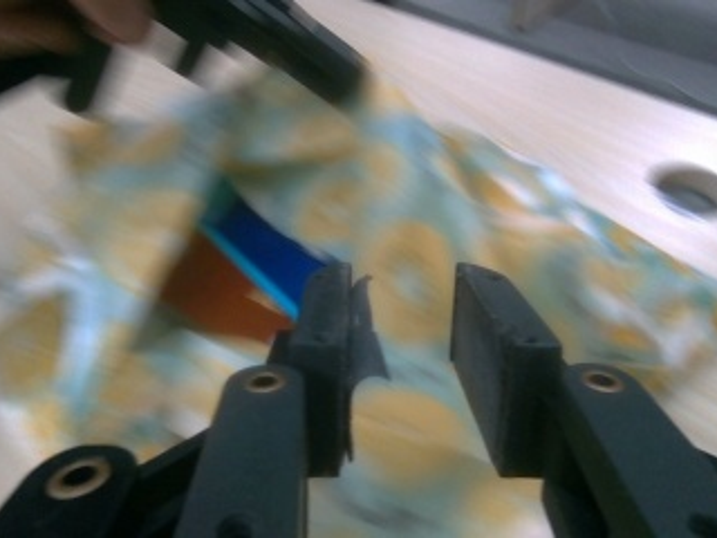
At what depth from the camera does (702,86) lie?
1.428 meters

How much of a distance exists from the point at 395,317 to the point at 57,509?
0.581ft

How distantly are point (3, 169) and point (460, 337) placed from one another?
0.475 m

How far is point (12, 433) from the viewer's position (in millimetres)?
269

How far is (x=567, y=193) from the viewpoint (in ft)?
1.036

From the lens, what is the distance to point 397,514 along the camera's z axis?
0.203 meters

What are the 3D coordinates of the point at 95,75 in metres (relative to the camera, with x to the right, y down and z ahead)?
(-0.116, -0.086, 0.214)

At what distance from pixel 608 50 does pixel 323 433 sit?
6.121ft

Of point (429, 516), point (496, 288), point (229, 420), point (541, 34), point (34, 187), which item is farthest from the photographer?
point (541, 34)

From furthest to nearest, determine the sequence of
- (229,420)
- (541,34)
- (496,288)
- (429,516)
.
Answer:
(541,34)
(429,516)
(496,288)
(229,420)

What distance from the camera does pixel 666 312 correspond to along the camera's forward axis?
0.228 meters

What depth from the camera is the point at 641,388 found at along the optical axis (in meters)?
0.068

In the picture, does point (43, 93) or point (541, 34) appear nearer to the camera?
point (43, 93)

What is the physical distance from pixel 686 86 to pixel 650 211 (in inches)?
57.25

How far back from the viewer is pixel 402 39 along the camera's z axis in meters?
0.490

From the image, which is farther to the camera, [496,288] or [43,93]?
[43,93]

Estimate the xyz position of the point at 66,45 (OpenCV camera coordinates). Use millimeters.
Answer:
(-122, -93, 202)

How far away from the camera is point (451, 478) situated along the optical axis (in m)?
0.207

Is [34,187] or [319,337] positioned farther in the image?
[34,187]

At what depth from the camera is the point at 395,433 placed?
21.1 cm

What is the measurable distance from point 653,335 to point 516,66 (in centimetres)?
30.5

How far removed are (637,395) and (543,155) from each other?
326mm

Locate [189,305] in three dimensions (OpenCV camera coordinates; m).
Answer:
(-0.087, 0.019, 0.250)
